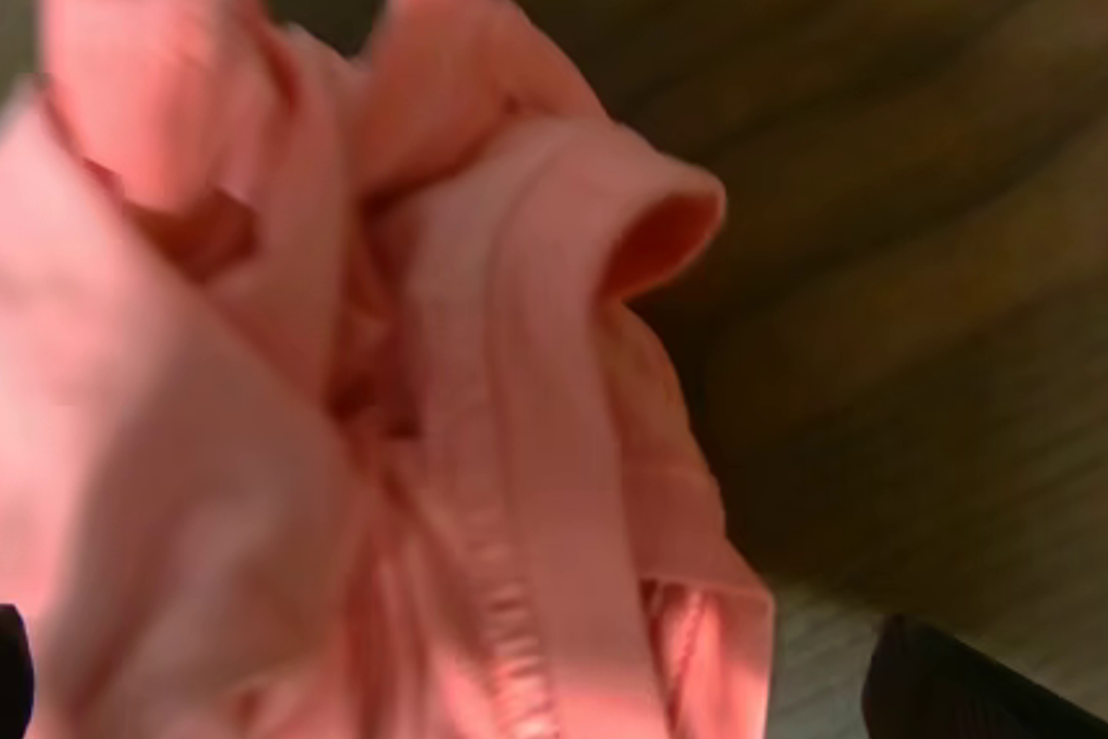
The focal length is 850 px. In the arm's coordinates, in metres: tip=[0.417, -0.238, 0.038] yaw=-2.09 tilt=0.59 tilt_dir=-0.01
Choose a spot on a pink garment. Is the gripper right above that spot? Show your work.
Pink garment: at (243, 396)
Going straight down, the gripper lands at: (478, 652)
Error right in the image ≈ -0.030 m
Error up in the image ≈ 0.032 m
Image right, in the arm's axes = (cos(yaw), sin(yaw)) = (cos(-2.09), sin(-2.09)) = (-0.496, -0.868)
Image up, in the arm's axes = (-sin(yaw), cos(yaw)) = (0.868, -0.496)
Move = error right * image right + error up * image up = -0.030 * (-0.496, -0.868) + 0.032 * (0.868, -0.496) = (0.043, 0.010) m
Target = tip + move = (0.417, -0.238) + (0.043, 0.010) = (0.460, -0.228) m
Length of the move = sqrt(0.043^2 + 0.010^2) = 0.044 m
Lined up (within 0.02 m)? 0.044 >= 0.02, so no
